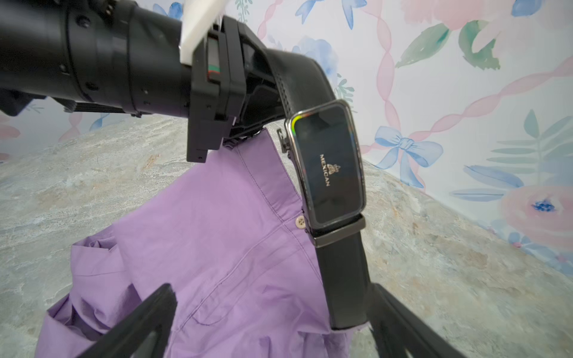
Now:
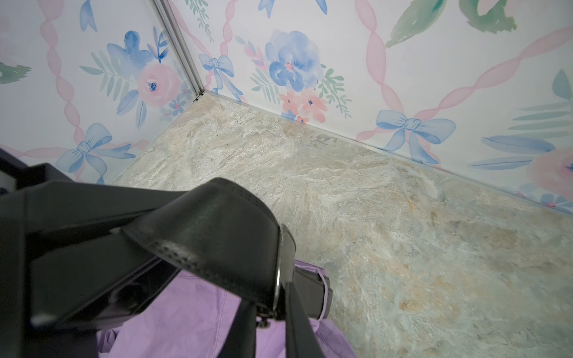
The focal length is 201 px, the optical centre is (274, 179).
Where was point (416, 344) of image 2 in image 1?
hidden
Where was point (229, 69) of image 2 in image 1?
hidden
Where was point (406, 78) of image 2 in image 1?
[408, 98]
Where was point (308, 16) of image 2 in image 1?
[336, 28]
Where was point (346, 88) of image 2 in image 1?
[355, 99]
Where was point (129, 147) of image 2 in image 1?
hidden
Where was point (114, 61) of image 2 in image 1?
hidden
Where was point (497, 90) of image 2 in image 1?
[480, 121]
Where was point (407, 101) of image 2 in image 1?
[405, 120]
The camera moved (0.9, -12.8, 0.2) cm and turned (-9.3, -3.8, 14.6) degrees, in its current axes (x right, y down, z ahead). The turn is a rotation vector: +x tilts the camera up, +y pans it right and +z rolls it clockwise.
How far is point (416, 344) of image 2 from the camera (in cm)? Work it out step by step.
In image 1: hidden, so can't triangulate
Depth by eye: about 31.5 cm
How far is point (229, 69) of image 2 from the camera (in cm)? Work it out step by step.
In image 1: hidden, so can't triangulate
Depth by eye: about 61.6 cm
